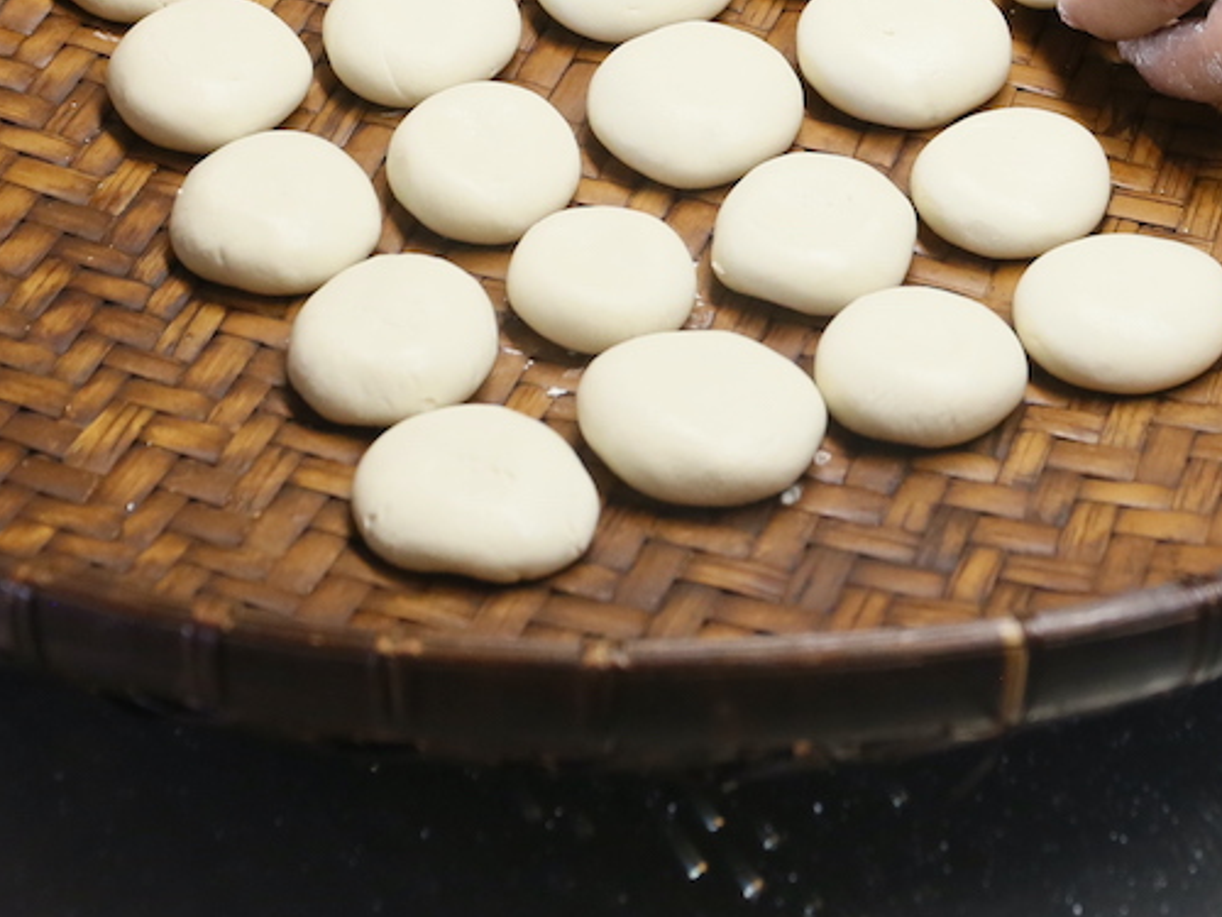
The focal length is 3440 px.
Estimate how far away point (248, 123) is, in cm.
79.1
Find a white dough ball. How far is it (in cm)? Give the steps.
Location: (702, 416)
Edges: (580, 402), (824, 434)
Span in pixels = sqrt((824 - 580)**2 + (434 - 402)**2) = 246 px
Real span ~ 5.1 cm
Depth = focal length * real span / span in pixels = 3440 * 5.1 / 246 = 71.3 cm
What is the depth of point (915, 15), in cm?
81.8
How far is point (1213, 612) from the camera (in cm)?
60.5
